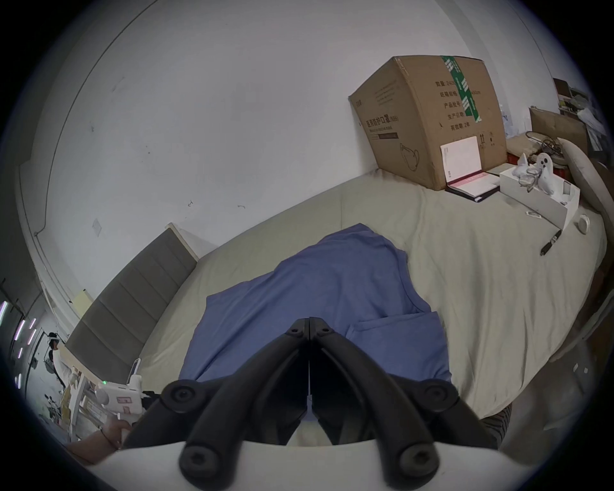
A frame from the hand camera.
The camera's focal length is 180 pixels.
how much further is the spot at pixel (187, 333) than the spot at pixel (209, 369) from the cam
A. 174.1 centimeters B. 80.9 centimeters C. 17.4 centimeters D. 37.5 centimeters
C

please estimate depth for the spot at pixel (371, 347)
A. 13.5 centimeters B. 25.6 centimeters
B

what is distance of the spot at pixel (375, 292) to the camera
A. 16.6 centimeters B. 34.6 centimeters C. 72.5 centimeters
B

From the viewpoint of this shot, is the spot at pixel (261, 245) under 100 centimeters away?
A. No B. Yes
B

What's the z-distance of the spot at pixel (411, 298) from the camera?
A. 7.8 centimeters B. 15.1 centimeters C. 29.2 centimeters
C

